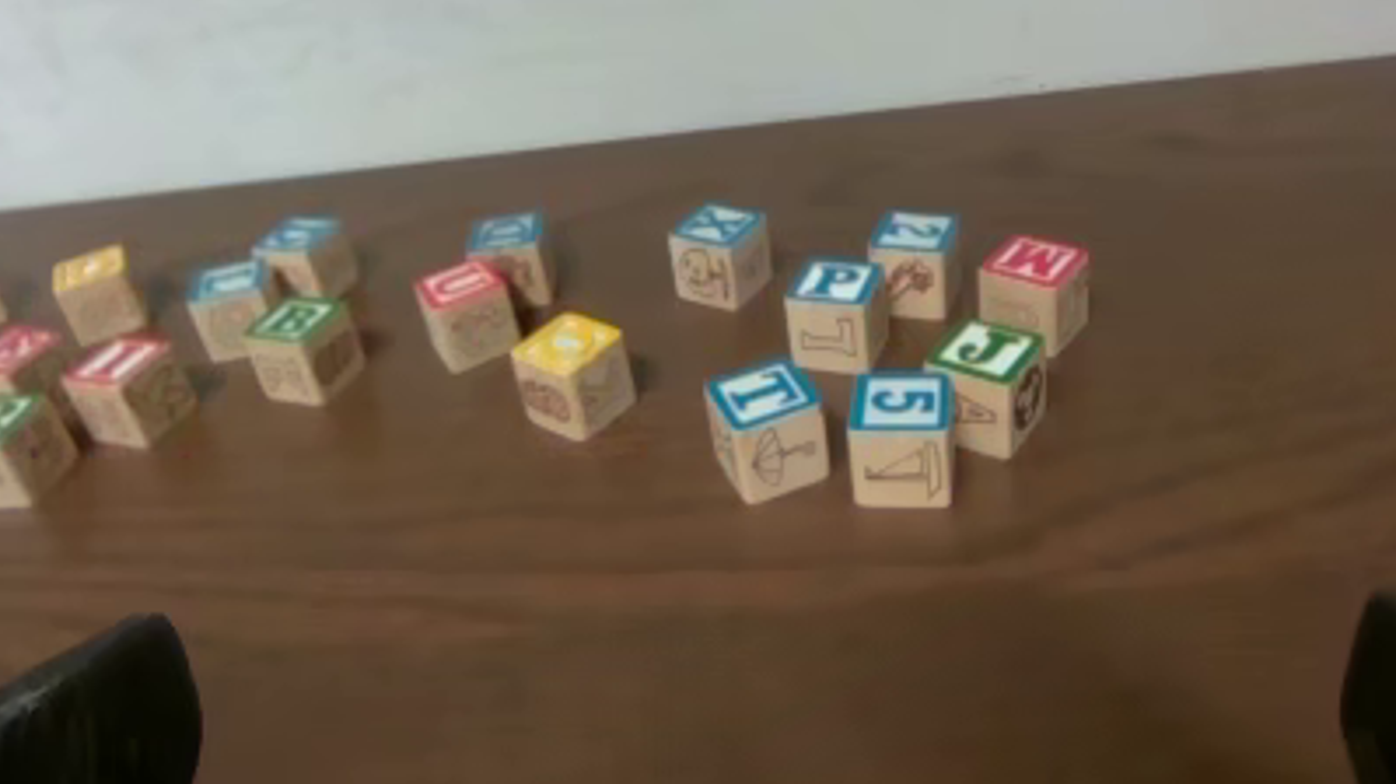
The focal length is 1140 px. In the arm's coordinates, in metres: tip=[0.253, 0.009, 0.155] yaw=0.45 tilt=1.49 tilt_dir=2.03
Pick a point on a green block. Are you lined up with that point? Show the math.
Green block: at (988, 351)
Spot straight below the gripper: below the image
Error right in the image ≈ 0.058 m
Error up in the image ≈ 0.244 m
Image right, in the arm's axes = (cos(yaw), sin(yaw)) = (cos(0.45), sin(0.45)) = (0.900, 0.435)
Image up, in the arm's axes = (-sin(yaw), cos(yaw)) = (-0.435, 0.900)
Move = error right * image right + error up * image up = 0.058 * (0.900, 0.435) + 0.244 * (-0.435, 0.900) = (-0.054, 0.245) m
Goal = tip + move = (0.253, 0.009) + (-0.054, 0.245) = (0.199, 0.254) m
Length of the move = sqrt((-0.054)^2 + 0.245^2) = 0.251 m
Lined up (within 0.02 m)? 0.251 >= 0.02, so no
